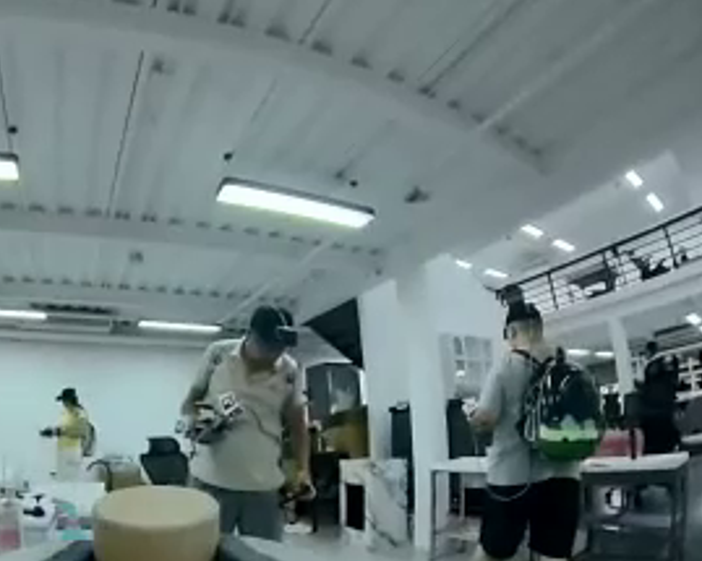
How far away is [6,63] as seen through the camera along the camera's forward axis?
133.5 cm

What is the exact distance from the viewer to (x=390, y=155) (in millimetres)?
2863

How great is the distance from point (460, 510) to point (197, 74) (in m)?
3.629

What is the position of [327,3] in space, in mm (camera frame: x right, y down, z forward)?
(-5, -1229, 1711)

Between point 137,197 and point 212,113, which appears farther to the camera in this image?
point 137,197

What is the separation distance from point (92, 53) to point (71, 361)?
372.6cm

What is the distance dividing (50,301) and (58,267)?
0.552m

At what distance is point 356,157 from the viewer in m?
2.834

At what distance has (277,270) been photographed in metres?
4.402

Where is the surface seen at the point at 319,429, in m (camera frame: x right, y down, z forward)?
(-0.284, 1.716, 4.543)

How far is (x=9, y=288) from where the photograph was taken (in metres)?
3.264

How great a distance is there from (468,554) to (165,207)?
12.057 ft

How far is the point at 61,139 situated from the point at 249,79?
1.179 m

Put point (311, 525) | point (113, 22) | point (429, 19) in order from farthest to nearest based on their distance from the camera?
point (311, 525)
point (429, 19)
point (113, 22)

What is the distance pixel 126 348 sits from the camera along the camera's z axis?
13.813ft

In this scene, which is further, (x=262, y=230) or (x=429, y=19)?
(x=262, y=230)

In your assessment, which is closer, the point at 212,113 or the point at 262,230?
the point at 212,113

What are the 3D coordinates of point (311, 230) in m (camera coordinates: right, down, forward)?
(-0.339, -0.452, 3.721)

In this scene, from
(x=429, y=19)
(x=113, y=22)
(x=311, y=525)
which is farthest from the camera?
(x=311, y=525)

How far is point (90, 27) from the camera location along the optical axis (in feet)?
4.038

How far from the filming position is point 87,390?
3792 millimetres

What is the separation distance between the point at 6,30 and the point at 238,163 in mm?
1651

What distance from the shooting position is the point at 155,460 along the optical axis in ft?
8.142
